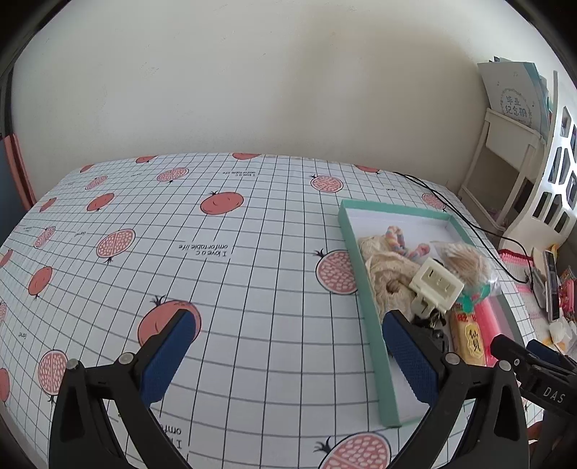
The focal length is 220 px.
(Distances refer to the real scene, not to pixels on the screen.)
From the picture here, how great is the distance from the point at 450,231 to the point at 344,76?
41.2 cm

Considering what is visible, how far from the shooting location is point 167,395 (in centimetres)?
13.8

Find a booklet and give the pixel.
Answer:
(516, 97)

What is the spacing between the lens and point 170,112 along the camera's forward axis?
46.1 centimetres

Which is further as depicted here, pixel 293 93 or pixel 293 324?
pixel 293 93

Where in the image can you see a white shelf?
(505, 152)

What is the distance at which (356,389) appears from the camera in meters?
0.16

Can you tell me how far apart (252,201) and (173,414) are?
1.013 feet

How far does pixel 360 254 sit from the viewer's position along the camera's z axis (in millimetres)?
233

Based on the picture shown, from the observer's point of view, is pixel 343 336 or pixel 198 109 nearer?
pixel 343 336

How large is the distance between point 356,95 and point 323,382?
22.20 inches

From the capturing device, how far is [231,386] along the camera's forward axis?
154 millimetres

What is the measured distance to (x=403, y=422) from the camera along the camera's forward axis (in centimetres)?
12.9

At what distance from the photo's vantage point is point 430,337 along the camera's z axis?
0.538 ft

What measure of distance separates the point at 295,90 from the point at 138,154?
0.51 meters

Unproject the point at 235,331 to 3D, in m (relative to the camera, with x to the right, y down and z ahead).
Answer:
(-0.049, 0.077, 0.193)

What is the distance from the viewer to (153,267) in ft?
0.77

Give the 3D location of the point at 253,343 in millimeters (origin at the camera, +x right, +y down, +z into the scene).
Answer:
(-31, 86, 186)

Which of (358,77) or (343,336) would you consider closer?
(343,336)
